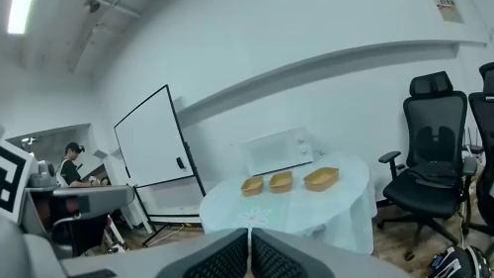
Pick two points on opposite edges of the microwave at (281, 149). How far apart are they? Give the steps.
Physical span ≈ 46.1 cm
Edge pixels: (244, 160), (311, 142)
Span in pixels = √((311 − 244)² + (160 − 142)²) = 69 px
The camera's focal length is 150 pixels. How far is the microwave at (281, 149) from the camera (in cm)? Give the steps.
Distance from the camera = focal length × physical span / span in pixels = 150 × 46.1 / 69 = 100.2 cm
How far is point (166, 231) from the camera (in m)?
2.012
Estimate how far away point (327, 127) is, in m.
1.178
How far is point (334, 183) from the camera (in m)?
0.604
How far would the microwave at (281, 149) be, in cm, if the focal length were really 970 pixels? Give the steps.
Distance from the camera = focal length × physical span / span in pixels = 970 × 46.1 / 69 = 648.1 cm
